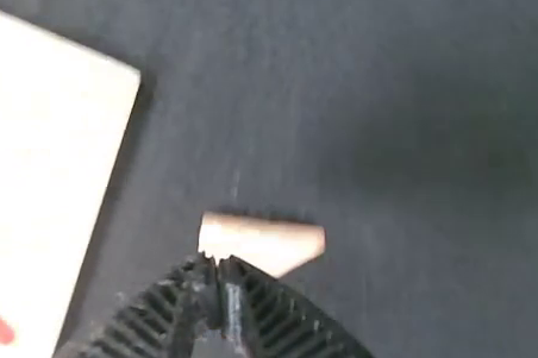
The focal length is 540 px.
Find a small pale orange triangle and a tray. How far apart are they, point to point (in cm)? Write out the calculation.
Small pale orange triangle: pixel (262, 239), depth: about 15.3 cm
Tray: pixel (57, 145), depth: about 13.8 cm
Offset across the image: about 5.8 cm
Depth offset = 15.3 - 13.8 = 1.5 cm
Straight-line distance = sqrt(offset across the image^2 + depth offset^2) = sqrt(5.8^2 + 1.5^2) = 6.0 cm
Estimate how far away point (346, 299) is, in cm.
16.5
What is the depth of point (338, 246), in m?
0.15
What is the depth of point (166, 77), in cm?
13.0
